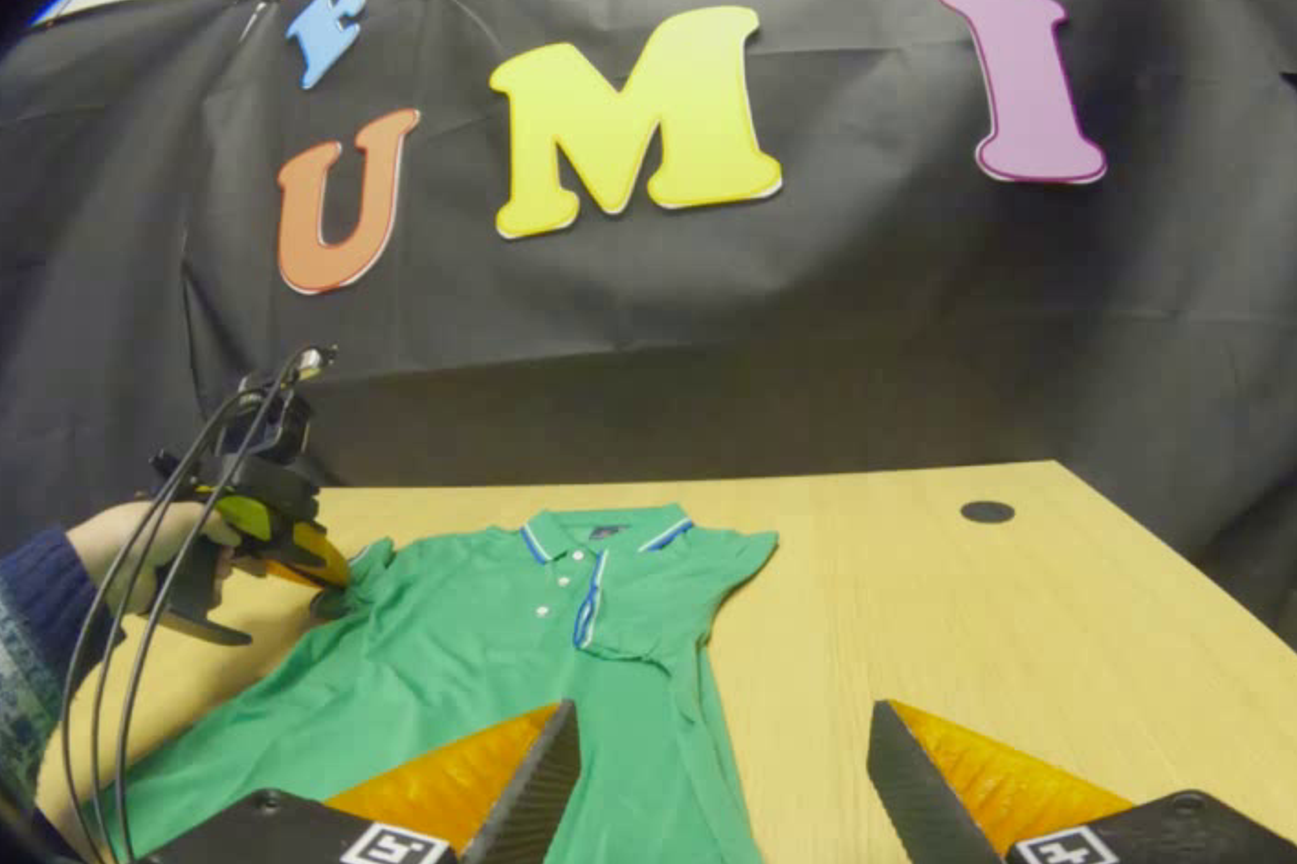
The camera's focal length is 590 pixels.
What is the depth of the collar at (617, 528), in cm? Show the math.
Physical span ≈ 16.6 cm
Endpoints: (521, 538), (689, 522)
Span in pixels = √((689 - 521)² + (538 - 522)²) = 169 px
Distance from the camera = focal length × physical span / span in pixels = 590 × 16.6 / 169 = 58.0 cm
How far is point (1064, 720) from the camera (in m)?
0.256
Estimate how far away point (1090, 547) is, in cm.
42.9
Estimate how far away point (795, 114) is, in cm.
53.6
